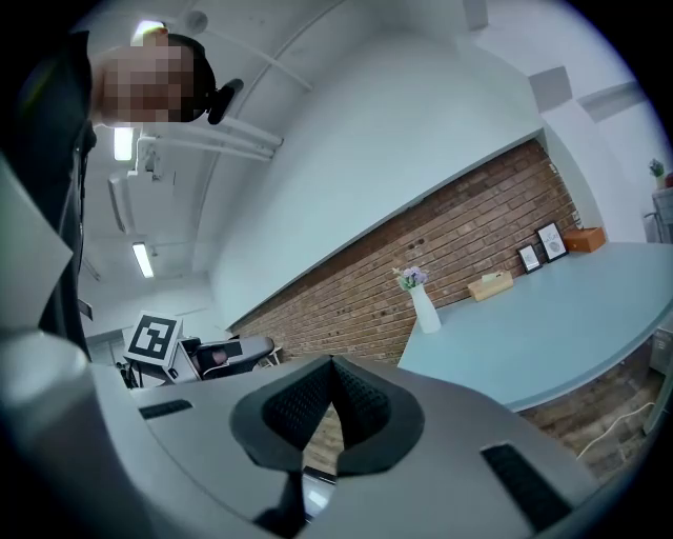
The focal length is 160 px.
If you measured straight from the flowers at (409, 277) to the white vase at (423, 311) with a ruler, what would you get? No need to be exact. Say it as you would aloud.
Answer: One hundred eighty-one millimetres.
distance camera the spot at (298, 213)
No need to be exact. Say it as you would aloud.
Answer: One thousand three hundred fifty-nine millimetres.
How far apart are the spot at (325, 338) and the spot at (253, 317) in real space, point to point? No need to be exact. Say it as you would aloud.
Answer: One thousand five hundred fifteen millimetres.
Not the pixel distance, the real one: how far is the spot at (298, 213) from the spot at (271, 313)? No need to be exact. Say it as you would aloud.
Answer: One thousand three hundred ninety-one millimetres.
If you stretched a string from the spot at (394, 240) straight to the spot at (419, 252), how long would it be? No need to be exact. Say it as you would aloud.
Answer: One hundred eighty-three millimetres.
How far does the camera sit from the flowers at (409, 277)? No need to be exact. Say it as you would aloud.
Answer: Seven hundred one millimetres.
